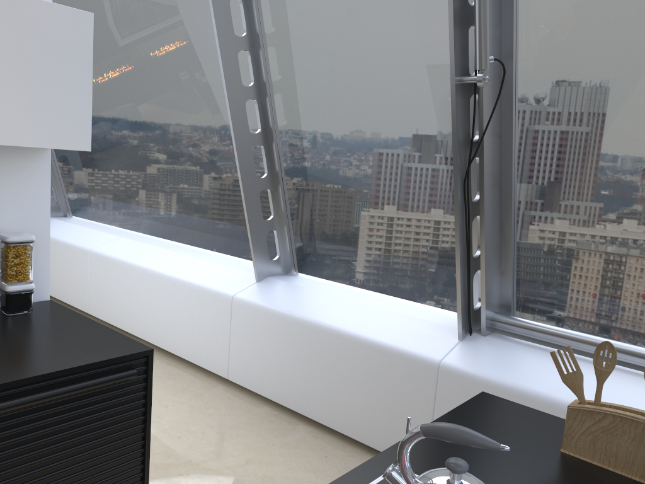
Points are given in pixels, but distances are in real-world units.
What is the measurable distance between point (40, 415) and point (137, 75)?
3.41 meters

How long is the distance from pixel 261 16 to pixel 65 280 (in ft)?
10.7

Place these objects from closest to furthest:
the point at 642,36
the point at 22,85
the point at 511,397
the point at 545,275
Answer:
the point at 22,85
the point at 642,36
the point at 511,397
the point at 545,275

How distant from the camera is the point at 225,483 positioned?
2669 millimetres

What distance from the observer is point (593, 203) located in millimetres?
2502

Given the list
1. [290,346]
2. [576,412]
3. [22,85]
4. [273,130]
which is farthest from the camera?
[273,130]

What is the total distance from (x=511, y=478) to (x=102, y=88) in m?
4.71

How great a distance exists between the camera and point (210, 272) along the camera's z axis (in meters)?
4.10

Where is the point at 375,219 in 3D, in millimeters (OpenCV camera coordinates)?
(320, -135, 3361)

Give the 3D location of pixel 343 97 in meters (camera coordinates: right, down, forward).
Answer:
(0.12, -0.83, 3.21)

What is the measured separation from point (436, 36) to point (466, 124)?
1.66ft

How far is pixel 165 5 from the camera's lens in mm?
3965

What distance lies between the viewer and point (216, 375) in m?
3.97

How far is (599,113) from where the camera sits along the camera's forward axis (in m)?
2.36

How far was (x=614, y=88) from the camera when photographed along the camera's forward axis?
7.53 ft

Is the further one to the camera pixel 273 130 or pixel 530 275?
pixel 273 130

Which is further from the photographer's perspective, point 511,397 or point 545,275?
point 545,275

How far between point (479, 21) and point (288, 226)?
6.58ft

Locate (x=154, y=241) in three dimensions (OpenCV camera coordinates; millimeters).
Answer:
(-1517, -3, 5030)

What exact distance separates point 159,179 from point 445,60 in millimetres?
2882

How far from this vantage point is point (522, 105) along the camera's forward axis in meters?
2.56

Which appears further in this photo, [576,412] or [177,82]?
[177,82]

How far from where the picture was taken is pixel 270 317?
11.4ft
